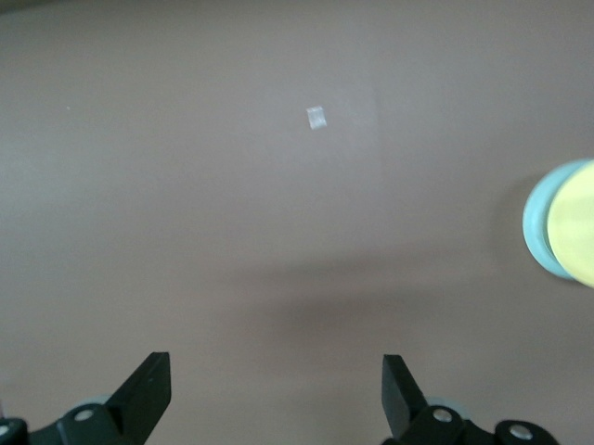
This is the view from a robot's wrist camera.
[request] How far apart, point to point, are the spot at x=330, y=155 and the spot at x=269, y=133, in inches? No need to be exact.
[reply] 4 in.
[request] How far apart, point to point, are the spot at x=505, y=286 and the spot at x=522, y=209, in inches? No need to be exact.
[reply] 5 in.
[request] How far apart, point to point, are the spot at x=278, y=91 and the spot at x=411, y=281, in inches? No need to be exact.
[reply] 14 in.
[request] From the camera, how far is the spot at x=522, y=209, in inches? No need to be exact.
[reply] 21 in.
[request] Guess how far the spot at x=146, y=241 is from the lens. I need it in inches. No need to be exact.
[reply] 24 in.
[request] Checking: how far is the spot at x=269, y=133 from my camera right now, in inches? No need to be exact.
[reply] 22 in.
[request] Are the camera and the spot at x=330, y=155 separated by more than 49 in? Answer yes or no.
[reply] No.
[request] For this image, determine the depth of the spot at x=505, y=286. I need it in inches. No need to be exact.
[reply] 22 in.
